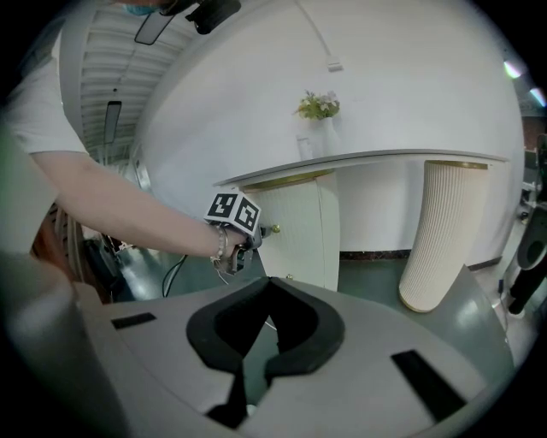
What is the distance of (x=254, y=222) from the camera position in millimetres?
262

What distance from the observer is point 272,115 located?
74.6cm

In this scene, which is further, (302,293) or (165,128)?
(165,128)

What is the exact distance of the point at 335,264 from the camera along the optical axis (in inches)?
21.23

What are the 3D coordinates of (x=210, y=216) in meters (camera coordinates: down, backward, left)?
(0.001, -0.230, 0.114)

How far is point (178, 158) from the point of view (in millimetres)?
1311

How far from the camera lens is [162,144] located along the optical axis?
1368 mm

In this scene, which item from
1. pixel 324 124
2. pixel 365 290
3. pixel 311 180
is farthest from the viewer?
pixel 365 290

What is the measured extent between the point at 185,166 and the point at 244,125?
3.065ft

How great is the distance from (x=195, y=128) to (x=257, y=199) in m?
1.266

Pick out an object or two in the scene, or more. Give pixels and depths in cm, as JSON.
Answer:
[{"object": "knob", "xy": [274, 228], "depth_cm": 41.5}]

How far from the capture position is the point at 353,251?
35.27 inches

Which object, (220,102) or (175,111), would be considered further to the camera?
(175,111)

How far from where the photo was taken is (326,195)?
1.283 feet

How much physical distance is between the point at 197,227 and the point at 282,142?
0.805 metres

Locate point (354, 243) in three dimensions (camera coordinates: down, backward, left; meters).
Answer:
(0.211, -0.871, -0.629)

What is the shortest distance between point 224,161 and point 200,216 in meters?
0.825

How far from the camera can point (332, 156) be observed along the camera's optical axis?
24.4 cm
